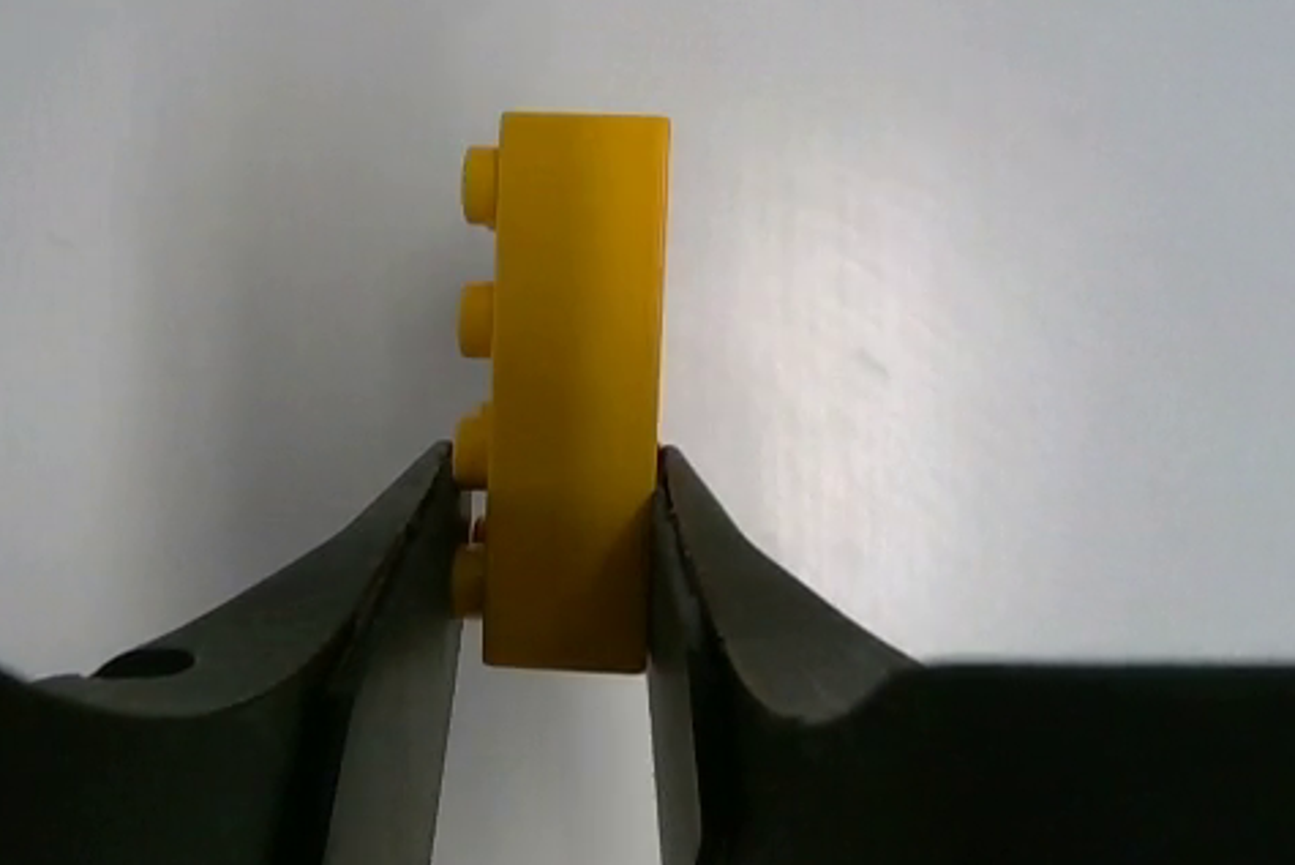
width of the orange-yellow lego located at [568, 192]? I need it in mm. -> 20 millimeters
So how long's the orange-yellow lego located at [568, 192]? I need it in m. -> 0.066 meters
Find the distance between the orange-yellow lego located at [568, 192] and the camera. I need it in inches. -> 5.0 inches
